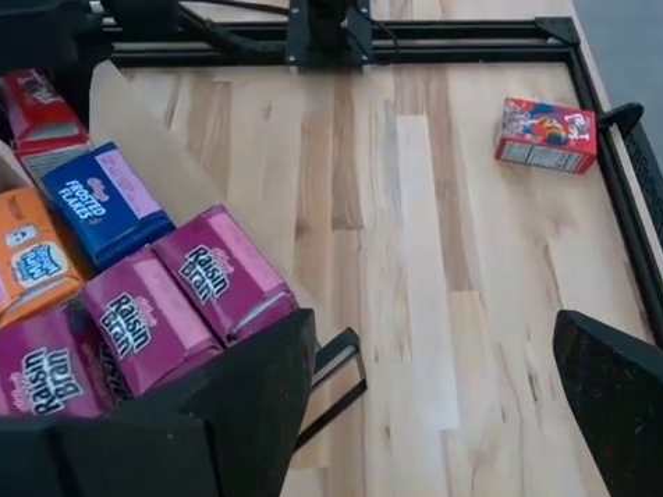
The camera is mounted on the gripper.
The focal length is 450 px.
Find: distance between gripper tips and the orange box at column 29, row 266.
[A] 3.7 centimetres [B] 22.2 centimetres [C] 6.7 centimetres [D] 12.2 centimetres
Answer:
B
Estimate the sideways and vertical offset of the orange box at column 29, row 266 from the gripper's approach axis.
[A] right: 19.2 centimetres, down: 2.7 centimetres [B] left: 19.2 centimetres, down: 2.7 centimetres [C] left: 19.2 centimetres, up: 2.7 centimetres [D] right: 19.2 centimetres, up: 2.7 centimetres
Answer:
B
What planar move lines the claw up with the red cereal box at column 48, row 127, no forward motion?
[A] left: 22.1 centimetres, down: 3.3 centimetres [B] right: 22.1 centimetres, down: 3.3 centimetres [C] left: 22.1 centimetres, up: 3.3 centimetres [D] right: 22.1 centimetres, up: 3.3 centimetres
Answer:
C
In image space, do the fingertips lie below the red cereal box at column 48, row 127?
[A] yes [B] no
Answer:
A
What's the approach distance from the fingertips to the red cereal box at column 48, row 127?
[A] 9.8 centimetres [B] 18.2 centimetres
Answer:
B
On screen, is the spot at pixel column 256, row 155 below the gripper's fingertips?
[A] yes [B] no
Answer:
B
